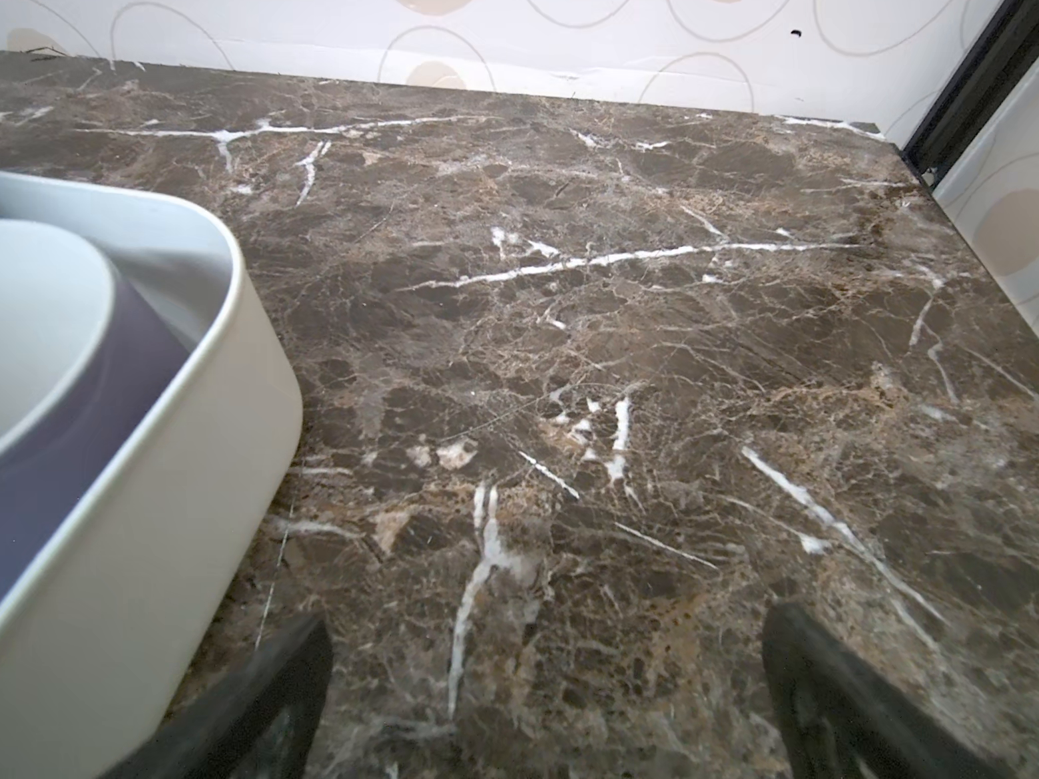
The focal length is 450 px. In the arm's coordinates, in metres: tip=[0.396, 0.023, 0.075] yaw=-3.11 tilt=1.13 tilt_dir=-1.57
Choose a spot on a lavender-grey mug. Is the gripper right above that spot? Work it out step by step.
Lavender-grey mug: pixel (48, 477)
Where the gripper would land: (534, 673)
Offset right in the image ≈ -0.102 m
Offset up in the image ≈ 0.024 m
Image right, in the arm's axes = (cos(yaw), sin(yaw)) = (cos(-3.11), sin(-3.11)) = (-1.000, -0.032)
Image up, in the arm's axes = (-sin(yaw), cos(yaw)) = (0.032, -1.000)
Move = offset right * image right + offset up * image up = -0.102 * (-1.000, -0.032) + 0.024 * (0.032, -1.000) = (0.103, -0.021) m
Target = tip + move = (0.396, 0.023) + (0.103, -0.021) = (0.499, 0.002) m
Length of the move = sqrt(0.103^2 + (-0.021)^2) = 0.105 m
Lined up (within 0.02 m)? 0.105 >= 0.02, so no
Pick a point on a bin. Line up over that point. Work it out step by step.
Bin: pixel (186, 465)
Where the gripper would land: (534, 673)
Offset right in the image ≈ -0.091 m
Offset up in the image ≈ 0.036 m
Image right, in the arm's axes = (cos(yaw), sin(yaw)) = (cos(-3.11), sin(-3.11)) = (-1.000, -0.032)
Image up, in the arm's axes = (-sin(yaw), cos(yaw)) = (0.032, -1.000)
Move = offset right * image right + offset up * image up = -0.091 * (-1.000, -0.032) + 0.036 * (0.032, -1.000) = (0.092, -0.033) m
Target = tip + move = (0.396, 0.023) + (0.092, -0.033) = (0.488, -0.010) m
Length of the move = sqrt(0.092^2 + (-0.033)^2) = 0.098 m
Already lined up (within 0.02 m)? 0.098 >= 0.02, so no
